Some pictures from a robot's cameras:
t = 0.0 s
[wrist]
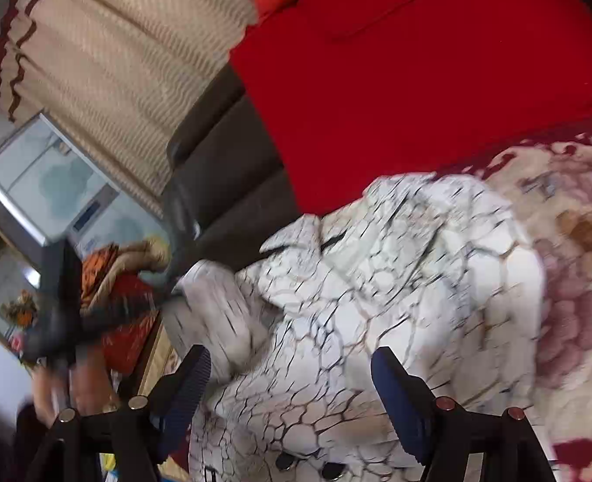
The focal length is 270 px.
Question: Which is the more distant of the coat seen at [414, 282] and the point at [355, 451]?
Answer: the coat seen at [414, 282]

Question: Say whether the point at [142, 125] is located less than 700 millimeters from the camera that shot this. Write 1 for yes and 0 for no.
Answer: 0

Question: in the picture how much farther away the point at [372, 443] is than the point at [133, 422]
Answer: about 93 millimeters

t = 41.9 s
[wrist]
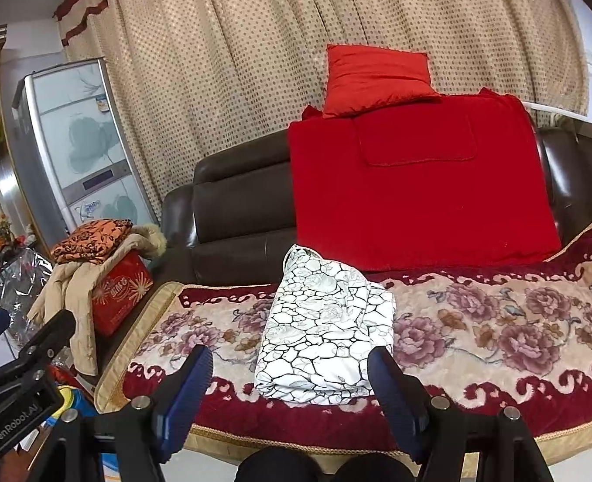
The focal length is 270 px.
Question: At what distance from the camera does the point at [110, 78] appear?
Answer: about 1017 millimeters

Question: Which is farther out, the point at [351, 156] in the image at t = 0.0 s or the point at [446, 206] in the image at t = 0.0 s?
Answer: the point at [351, 156] in the image at t = 0.0 s

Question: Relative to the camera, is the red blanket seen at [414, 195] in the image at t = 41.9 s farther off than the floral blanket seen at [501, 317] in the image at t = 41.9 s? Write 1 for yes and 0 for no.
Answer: 1

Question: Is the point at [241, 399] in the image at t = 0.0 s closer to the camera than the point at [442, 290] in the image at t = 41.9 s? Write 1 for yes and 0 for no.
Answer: 1

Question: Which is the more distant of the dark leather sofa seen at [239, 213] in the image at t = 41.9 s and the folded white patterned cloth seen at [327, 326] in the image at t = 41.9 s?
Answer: the dark leather sofa

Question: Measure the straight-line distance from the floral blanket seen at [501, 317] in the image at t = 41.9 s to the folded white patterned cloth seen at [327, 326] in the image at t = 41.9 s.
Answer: about 370 millimeters

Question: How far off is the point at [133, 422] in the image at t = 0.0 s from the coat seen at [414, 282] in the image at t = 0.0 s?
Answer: about 218 millimeters

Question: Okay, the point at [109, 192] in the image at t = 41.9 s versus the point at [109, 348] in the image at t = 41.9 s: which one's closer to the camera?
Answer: the point at [109, 348] in the image at t = 41.9 s

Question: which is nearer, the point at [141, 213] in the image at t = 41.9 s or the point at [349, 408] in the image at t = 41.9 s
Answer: the point at [349, 408] in the image at t = 41.9 s

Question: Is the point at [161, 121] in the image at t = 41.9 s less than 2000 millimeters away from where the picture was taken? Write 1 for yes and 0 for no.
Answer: 1

